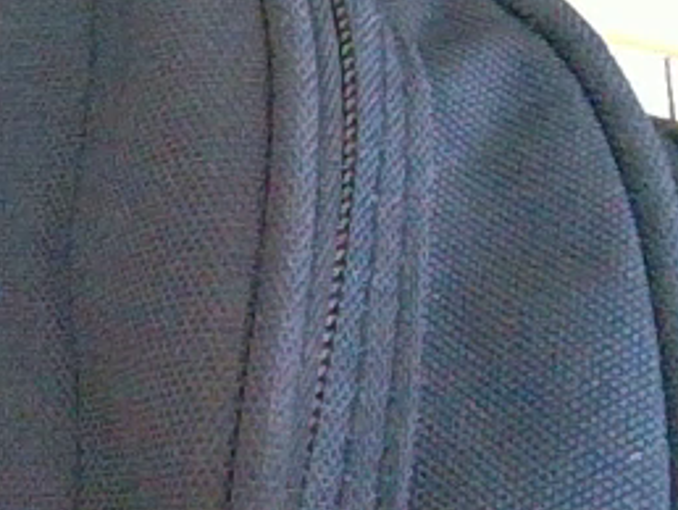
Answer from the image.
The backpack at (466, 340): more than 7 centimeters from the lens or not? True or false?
true
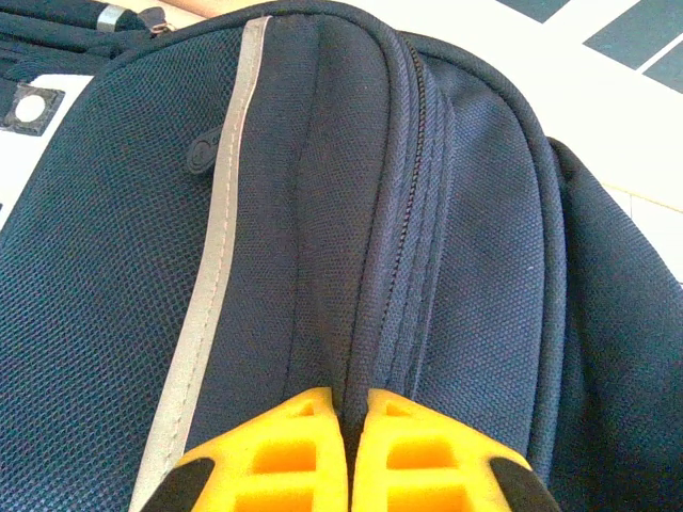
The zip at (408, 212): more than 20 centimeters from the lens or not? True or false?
false
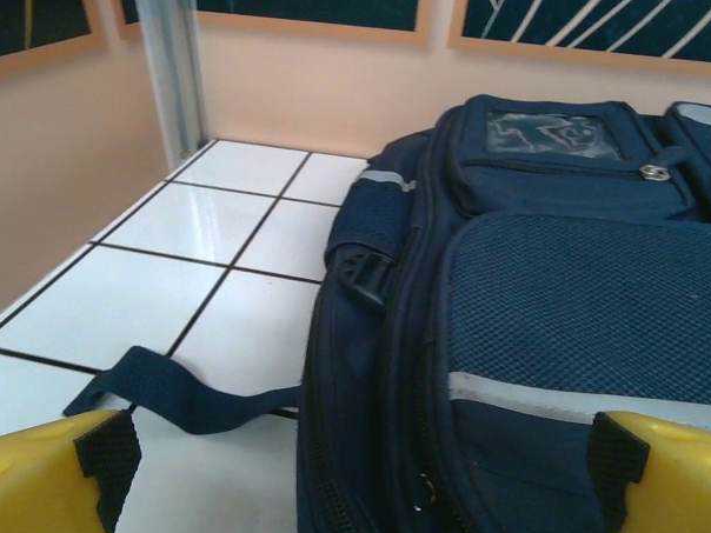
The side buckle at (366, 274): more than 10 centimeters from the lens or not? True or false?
true
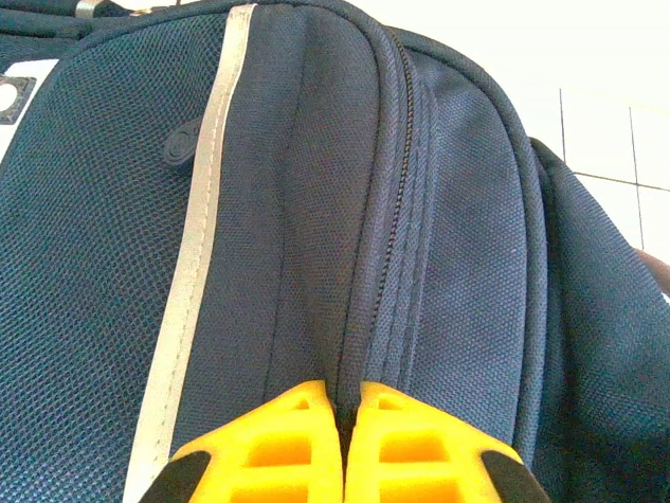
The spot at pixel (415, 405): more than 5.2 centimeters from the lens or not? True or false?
true
